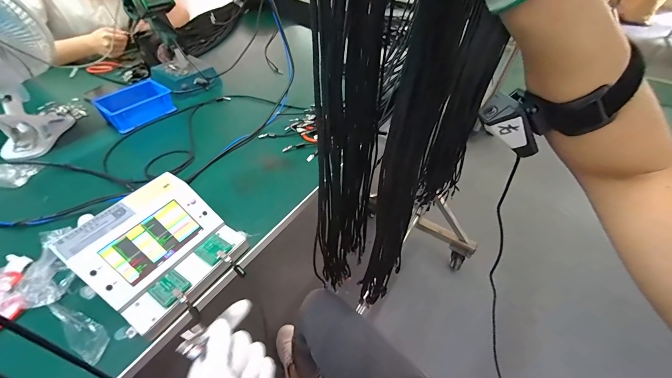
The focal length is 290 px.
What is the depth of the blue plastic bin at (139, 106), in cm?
70.3
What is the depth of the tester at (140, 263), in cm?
41.3
